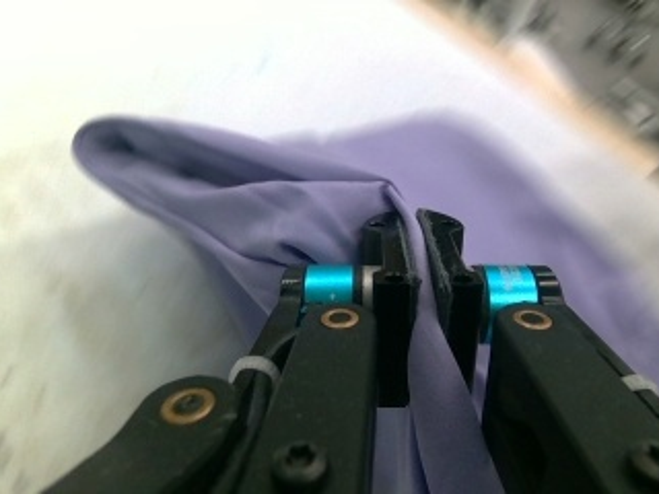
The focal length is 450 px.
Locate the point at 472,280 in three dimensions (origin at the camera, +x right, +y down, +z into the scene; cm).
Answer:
(2.8, 0.7, 8.5)

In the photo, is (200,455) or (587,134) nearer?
(200,455)

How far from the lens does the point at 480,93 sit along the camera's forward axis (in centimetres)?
33.1

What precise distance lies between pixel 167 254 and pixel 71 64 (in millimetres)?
125

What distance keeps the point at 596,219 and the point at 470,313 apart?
22.1 centimetres

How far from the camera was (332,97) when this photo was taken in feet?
0.876

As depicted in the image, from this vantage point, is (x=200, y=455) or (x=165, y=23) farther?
(x=165, y=23)

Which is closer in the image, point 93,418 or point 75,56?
point 93,418

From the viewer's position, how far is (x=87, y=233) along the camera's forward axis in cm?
16.3

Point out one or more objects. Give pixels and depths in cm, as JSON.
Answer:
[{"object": "cloth", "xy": [241, 194], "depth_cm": 12.7}]

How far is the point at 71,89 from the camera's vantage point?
212 mm

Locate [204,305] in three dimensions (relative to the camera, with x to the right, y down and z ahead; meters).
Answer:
(-0.042, 0.020, 0.156)

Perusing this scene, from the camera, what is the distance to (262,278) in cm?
12.1

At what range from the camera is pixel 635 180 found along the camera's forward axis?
1.003 ft

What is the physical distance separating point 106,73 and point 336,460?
0.768 feet

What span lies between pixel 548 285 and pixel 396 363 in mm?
35

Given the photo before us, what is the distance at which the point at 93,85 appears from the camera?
218 millimetres

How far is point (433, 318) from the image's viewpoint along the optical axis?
90 mm
